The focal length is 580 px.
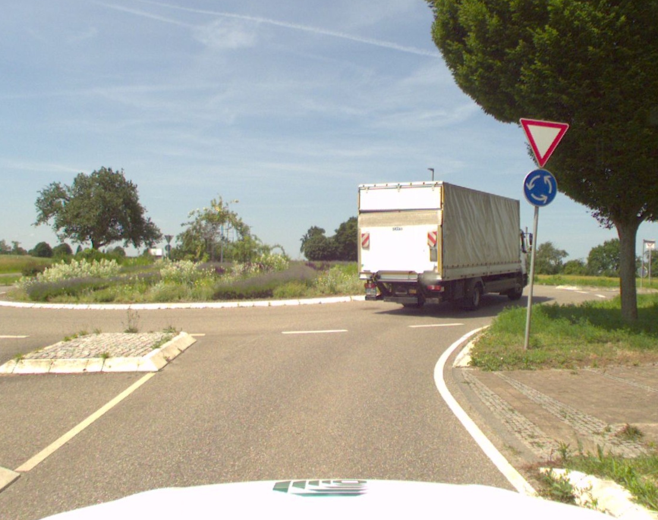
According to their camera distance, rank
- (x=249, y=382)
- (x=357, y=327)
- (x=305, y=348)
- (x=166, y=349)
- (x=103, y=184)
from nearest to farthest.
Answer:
(x=249, y=382) < (x=166, y=349) < (x=305, y=348) < (x=357, y=327) < (x=103, y=184)

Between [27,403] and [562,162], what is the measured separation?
9.55 meters

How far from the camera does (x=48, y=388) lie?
702cm

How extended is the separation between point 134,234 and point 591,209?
6450 cm

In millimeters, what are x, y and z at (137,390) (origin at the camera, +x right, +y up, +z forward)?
(-2320, -1547, 6898)

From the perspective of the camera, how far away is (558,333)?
415 inches

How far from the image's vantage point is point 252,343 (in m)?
10.7

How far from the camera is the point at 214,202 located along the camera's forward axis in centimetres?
2920

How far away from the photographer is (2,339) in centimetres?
1166

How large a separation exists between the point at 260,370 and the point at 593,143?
6.80 metres

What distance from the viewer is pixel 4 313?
700 inches

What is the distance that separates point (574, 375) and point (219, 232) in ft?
80.7

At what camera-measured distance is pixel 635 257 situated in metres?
11.6

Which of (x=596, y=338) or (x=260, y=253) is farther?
(x=260, y=253)

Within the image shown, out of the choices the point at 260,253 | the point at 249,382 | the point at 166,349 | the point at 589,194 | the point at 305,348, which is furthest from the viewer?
the point at 260,253

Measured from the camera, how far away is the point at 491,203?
18.6 meters

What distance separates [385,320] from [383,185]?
3659mm

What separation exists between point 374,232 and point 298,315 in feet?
10.3

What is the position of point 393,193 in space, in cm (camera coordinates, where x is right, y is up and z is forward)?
(172, 178, 1564)

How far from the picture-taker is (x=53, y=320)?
15.1m

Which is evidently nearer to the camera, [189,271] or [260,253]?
[189,271]

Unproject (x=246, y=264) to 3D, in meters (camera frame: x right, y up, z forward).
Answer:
(-3.55, -0.19, 24.38)
